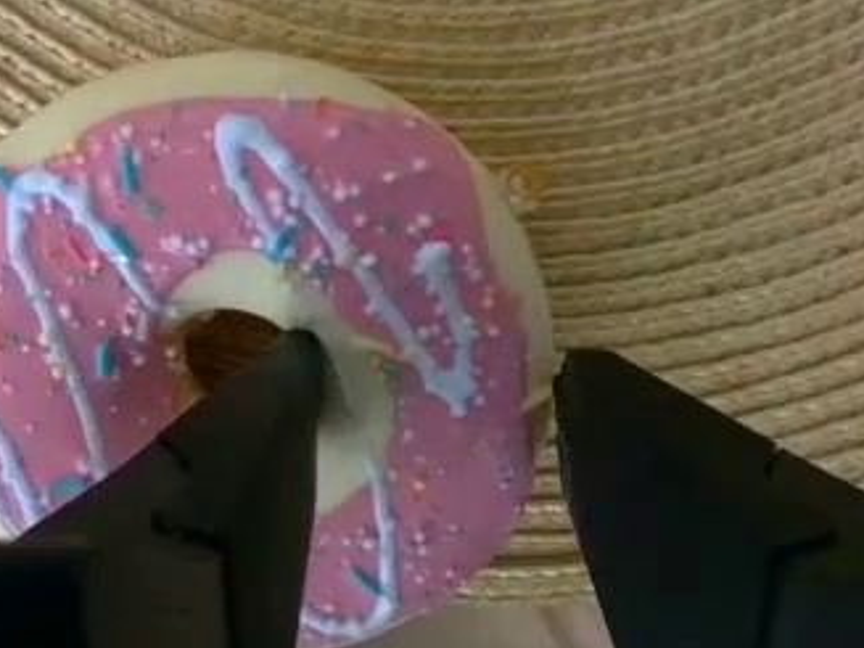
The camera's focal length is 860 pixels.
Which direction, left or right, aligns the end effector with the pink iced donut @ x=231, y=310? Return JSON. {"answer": "left"}
